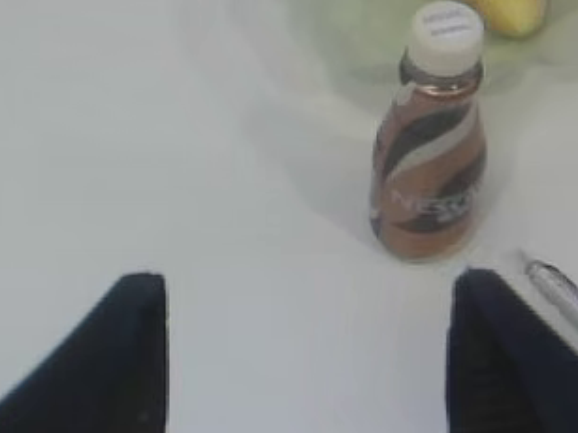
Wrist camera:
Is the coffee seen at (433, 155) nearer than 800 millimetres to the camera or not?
yes
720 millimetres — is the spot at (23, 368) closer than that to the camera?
yes
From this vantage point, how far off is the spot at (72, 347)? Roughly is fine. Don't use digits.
ninety-nine millimetres
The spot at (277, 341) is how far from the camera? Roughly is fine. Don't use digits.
four hundred eighty-nine millimetres
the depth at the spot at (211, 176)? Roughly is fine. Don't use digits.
five hundred forty-five millimetres
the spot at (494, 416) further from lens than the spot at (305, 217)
no
